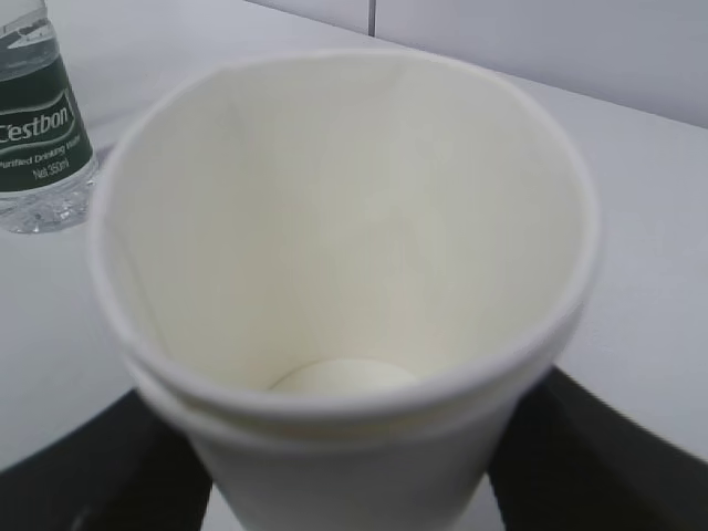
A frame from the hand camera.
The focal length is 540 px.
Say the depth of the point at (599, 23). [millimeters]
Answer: Close to 410 mm.
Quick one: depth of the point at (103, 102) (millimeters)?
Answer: I'd estimate 403 mm.
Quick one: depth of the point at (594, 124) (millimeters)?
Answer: Estimated at 393 mm.
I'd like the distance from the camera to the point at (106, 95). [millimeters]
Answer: Close to 412 mm.
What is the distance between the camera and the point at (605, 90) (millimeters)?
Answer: Roughly 431 mm from the viewpoint.
